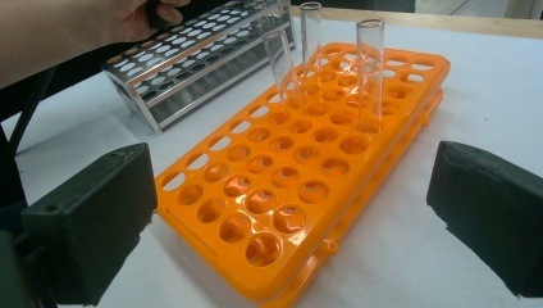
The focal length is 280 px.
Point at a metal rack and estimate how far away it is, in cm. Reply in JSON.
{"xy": [183, 66], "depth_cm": 34.3}
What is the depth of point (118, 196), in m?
0.071
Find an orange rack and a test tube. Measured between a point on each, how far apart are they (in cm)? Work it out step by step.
Orange rack: at (268, 189), depth ≈ 17.3 cm
Test tube: at (370, 28), depth ≈ 15.3 cm
Difference across the image ≈ 10.7 cm
Depth difference = 17.3 - 15.3 = 2.0 cm
Total distance = √(difference across the image² + depth difference²) = √(10.7² + 2.0²) = 10.9 cm
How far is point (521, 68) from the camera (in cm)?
27.5
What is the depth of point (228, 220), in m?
0.164
